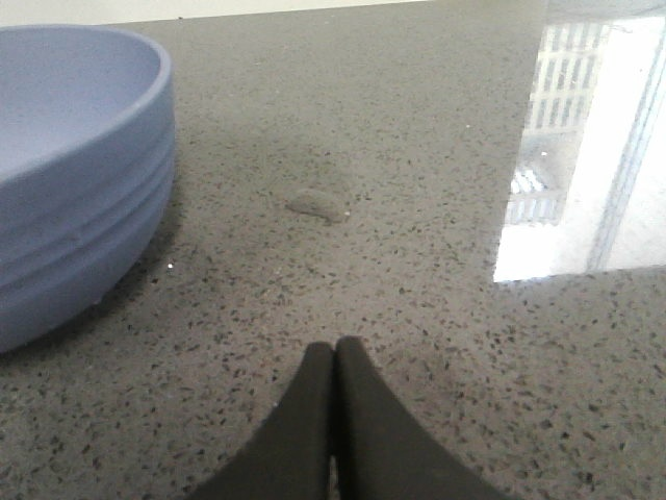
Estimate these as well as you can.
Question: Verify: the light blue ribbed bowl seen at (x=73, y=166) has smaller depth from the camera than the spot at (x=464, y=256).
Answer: Yes.

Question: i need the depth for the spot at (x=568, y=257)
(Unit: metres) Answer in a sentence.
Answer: The distance from the camera to the spot at (x=568, y=257) is 0.193 metres.

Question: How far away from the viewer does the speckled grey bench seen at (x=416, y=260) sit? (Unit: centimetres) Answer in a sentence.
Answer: From the viewpoint of this photo, the speckled grey bench seen at (x=416, y=260) is 19.4 centimetres away.

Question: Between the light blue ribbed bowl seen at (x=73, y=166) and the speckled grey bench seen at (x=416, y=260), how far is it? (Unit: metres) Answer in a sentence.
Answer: The speckled grey bench seen at (x=416, y=260) and the light blue ribbed bowl seen at (x=73, y=166) are 0.121 metres apart.

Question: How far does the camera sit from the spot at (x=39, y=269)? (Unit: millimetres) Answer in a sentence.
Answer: Seen from the camera, the spot at (x=39, y=269) lies at a depth of 127 millimetres.

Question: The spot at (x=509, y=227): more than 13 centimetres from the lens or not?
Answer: Yes.

